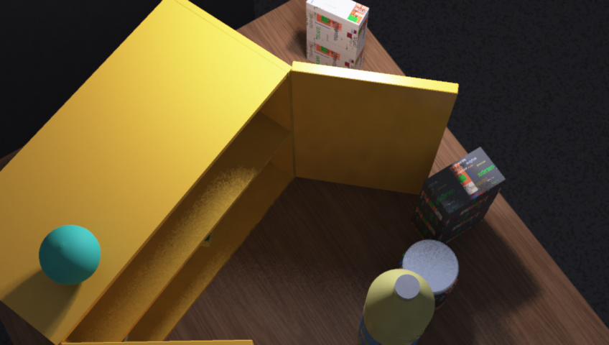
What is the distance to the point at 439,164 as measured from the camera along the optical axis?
1.370 metres

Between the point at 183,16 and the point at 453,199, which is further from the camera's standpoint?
the point at 453,199

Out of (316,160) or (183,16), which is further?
(316,160)

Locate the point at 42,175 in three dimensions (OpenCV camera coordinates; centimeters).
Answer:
(-31.8, 0.3, 97.9)

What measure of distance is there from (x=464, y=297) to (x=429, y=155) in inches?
9.74

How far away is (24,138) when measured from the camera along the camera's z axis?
6.584 feet

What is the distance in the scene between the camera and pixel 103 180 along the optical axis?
0.976 metres

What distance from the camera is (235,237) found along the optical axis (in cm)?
131.2

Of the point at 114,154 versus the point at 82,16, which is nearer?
the point at 114,154

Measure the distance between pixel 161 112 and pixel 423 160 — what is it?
0.418 metres

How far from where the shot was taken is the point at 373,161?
1251 millimetres

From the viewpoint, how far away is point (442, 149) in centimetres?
138.0

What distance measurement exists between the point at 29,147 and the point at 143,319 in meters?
0.383

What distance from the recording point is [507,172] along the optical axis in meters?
2.305

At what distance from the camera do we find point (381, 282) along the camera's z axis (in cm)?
103.0

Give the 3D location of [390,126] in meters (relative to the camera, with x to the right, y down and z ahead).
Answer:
(0.120, -0.064, 1.134)

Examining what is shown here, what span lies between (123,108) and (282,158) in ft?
1.179
